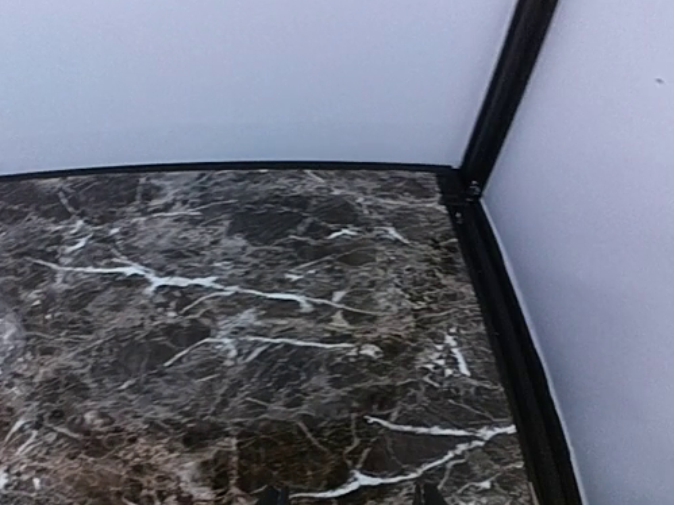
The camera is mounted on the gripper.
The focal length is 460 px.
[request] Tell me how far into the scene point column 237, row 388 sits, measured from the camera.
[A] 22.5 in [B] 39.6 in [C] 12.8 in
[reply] [C]
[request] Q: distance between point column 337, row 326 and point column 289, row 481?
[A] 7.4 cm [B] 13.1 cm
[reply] [B]
